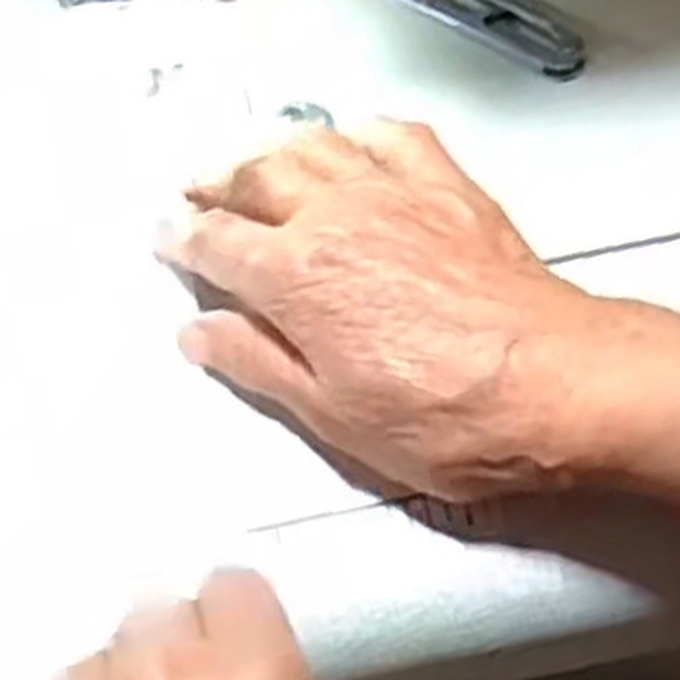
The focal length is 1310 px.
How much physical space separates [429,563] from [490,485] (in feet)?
0.105

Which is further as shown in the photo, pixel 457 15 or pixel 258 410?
pixel 457 15

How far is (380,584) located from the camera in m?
0.345

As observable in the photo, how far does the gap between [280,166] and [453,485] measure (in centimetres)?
10.9

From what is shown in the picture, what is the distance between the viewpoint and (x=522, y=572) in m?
0.345

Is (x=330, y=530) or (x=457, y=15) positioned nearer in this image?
(x=330, y=530)

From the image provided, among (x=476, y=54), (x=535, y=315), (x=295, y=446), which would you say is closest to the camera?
(x=535, y=315)

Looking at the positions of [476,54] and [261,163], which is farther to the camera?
[476,54]

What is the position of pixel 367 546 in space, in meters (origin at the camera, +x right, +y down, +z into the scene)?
(0.008, 0.054, 0.347)

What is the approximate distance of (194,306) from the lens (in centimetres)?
38.8

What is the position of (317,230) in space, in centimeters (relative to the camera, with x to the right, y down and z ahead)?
(-0.6, -2.9, 34.5)

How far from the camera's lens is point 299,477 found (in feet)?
1.187

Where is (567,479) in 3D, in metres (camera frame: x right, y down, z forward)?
(0.055, 0.034, 0.320)

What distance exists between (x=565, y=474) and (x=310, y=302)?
0.078 m

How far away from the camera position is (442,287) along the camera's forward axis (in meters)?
0.335

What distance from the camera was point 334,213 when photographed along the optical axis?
35.3 cm

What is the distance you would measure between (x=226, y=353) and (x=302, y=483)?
0.042 meters

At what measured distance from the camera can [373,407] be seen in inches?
13.08

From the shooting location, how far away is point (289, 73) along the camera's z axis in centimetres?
44.1

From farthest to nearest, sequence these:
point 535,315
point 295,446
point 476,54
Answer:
1. point 476,54
2. point 295,446
3. point 535,315

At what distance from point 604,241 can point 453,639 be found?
13.7 cm

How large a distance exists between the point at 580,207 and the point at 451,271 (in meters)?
0.091

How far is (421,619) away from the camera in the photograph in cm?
34.4
